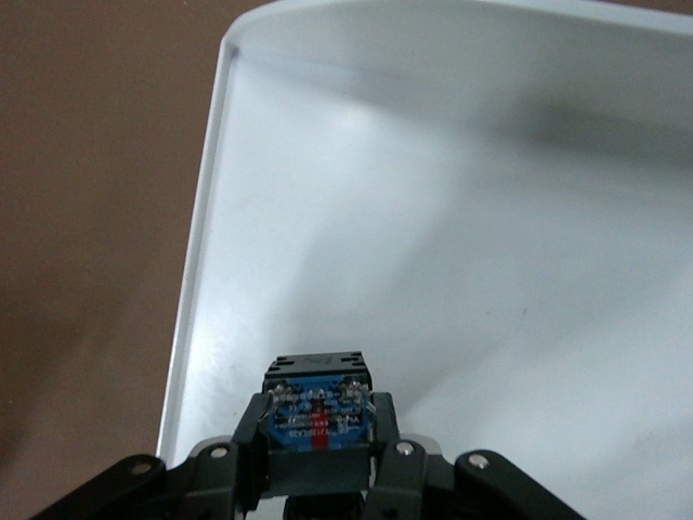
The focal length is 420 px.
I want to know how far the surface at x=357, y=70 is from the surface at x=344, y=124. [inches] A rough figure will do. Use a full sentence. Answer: Taking depth into account, the surface at x=357, y=70 and the surface at x=344, y=124 are 1 inch apart.
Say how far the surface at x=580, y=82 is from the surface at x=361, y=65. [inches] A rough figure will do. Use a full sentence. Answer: The direct distance between the surface at x=580, y=82 and the surface at x=361, y=65 works out to 4 inches.
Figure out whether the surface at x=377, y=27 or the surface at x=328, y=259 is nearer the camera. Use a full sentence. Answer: Looking at the surface at x=328, y=259 and the surface at x=377, y=27, the camera sits closer to the surface at x=377, y=27.
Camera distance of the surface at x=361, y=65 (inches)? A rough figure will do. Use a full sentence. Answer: In camera coordinates, the surface at x=361, y=65 has a depth of 7 inches.
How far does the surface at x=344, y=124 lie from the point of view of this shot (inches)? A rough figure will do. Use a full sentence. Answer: In camera coordinates, the surface at x=344, y=124 has a depth of 8 inches.
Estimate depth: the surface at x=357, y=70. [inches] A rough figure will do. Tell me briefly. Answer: The surface at x=357, y=70 sits 7 inches from the camera.
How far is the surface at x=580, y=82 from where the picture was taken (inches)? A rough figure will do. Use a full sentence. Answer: From the lens, the surface at x=580, y=82 is about 7 inches away.
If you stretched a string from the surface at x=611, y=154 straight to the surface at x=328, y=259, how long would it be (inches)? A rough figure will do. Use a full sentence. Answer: The distance from the surface at x=611, y=154 to the surface at x=328, y=259 is 5 inches.
